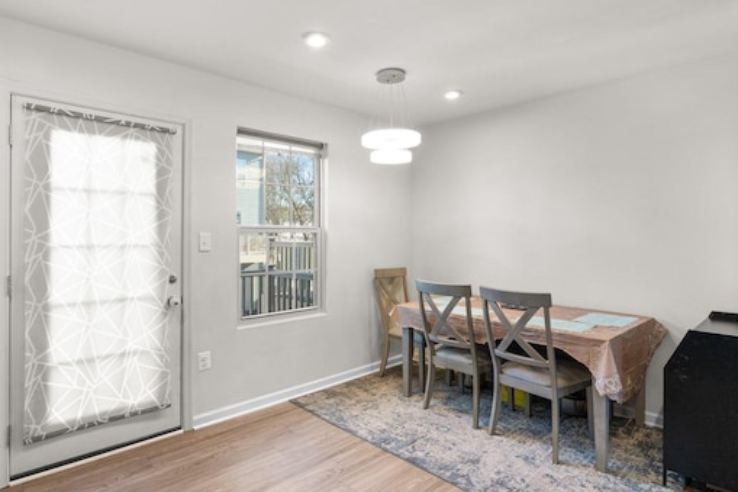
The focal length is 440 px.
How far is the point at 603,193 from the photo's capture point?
3435mm

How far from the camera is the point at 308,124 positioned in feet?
12.0

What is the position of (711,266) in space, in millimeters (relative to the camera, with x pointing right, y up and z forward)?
(2172, -127, 3021)

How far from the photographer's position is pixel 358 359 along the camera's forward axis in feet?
13.5

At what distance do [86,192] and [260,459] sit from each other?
185 cm

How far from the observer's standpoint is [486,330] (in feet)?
9.64

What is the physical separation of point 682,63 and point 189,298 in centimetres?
362

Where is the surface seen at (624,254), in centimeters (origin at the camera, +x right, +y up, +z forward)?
(183, -6, 336)

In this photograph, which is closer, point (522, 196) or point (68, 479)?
point (68, 479)

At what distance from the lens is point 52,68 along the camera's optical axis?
2295 mm

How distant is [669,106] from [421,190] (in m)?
2.10

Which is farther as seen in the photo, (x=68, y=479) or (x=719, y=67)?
(x=719, y=67)

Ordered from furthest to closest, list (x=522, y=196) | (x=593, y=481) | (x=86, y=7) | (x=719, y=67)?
1. (x=522, y=196)
2. (x=719, y=67)
3. (x=593, y=481)
4. (x=86, y=7)

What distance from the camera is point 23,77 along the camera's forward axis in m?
2.19

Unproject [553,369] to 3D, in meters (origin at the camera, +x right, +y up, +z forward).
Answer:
(1.03, -0.70, 2.61)

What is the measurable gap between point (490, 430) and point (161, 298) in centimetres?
229

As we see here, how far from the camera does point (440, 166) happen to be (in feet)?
14.5

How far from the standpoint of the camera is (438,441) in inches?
112

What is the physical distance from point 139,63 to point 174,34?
16.4 inches

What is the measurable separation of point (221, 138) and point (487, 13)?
6.12 feet

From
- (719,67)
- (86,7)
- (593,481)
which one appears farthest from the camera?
(719,67)

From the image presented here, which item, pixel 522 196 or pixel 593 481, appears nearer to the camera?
pixel 593 481

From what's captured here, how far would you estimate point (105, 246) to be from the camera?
2499 mm
